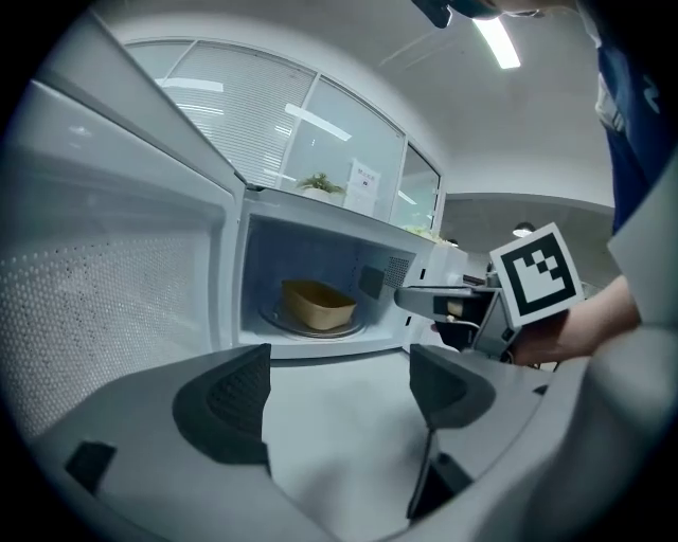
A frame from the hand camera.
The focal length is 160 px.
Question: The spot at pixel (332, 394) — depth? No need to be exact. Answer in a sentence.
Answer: The camera's distance to the spot at pixel (332, 394) comes out to 198 mm.

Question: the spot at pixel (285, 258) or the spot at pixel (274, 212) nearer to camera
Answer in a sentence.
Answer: Comparing how far the spot at pixel (285, 258) and the spot at pixel (274, 212) are from the camera, the nearer is the spot at pixel (274, 212).

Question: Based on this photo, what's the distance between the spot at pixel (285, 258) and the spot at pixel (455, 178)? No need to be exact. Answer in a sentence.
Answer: Taking depth into account, the spot at pixel (285, 258) and the spot at pixel (455, 178) are 2777 mm apart.

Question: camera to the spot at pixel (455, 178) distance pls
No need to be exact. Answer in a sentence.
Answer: The camera's distance to the spot at pixel (455, 178) comes out to 1925 mm.

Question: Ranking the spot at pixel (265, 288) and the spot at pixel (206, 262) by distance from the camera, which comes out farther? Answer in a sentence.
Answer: Of the spot at pixel (265, 288) and the spot at pixel (206, 262), the more remote from the camera is the spot at pixel (265, 288).

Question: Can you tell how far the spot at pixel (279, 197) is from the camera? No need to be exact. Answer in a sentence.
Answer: The range from the camera to the spot at pixel (279, 197) is 175 mm.

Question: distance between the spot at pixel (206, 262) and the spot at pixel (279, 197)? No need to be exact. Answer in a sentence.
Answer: In the real scene, the spot at pixel (206, 262) and the spot at pixel (279, 197) are separated by 109 mm, point to point.

